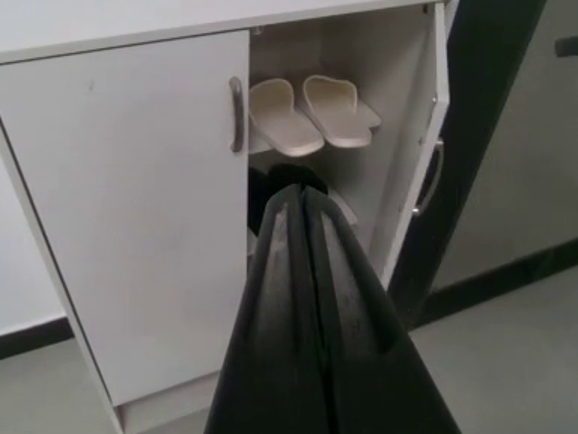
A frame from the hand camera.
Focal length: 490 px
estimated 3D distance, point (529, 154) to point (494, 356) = 22.6 inches
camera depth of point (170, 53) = 20.7 inches
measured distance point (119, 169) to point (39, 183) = 3.6 inches
